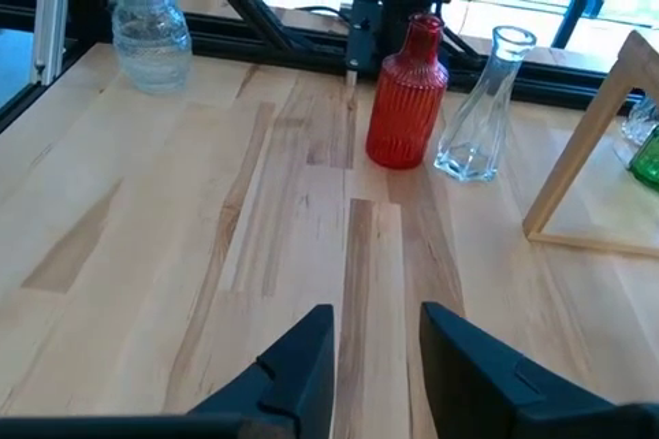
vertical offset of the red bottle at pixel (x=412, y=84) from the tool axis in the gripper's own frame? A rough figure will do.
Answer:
5cm up
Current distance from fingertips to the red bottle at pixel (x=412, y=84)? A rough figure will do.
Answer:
31cm
